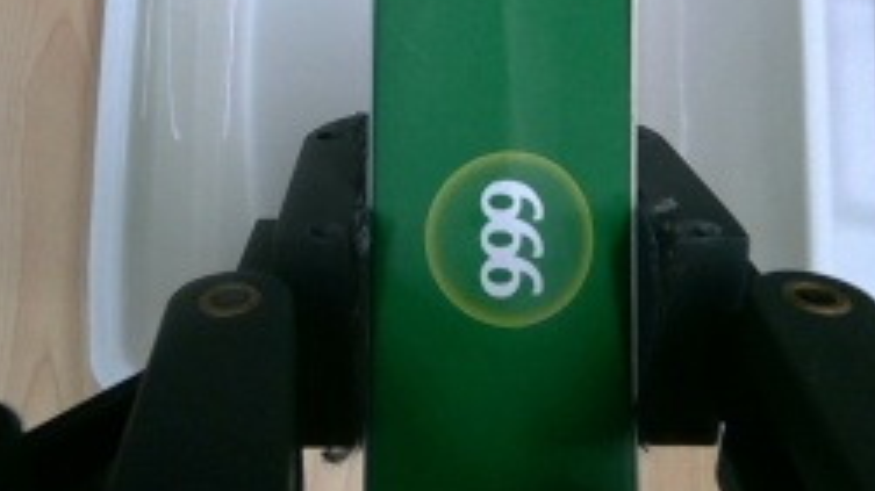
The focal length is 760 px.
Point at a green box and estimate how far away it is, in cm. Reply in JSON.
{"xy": [503, 102], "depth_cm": 8.2}
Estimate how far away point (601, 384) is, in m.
0.08
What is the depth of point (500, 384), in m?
0.08
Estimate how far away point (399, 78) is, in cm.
8.3
